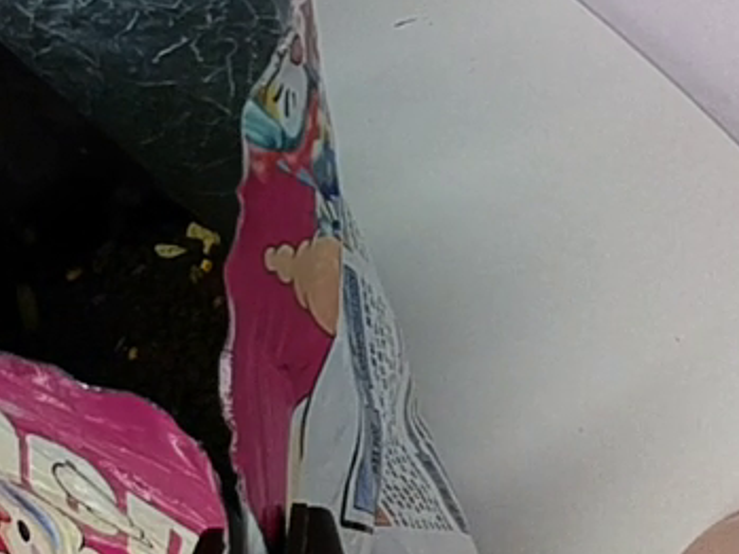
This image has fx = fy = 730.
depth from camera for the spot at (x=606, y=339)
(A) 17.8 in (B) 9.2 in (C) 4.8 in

A

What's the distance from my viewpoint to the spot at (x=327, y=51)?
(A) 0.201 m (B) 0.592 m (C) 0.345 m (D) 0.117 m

B

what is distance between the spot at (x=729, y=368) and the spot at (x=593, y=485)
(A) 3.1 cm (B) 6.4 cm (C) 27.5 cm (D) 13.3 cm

D

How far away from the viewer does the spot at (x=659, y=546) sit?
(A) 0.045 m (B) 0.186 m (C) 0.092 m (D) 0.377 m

D

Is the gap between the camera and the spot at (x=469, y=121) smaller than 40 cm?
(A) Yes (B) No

B

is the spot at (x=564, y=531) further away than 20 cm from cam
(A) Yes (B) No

A

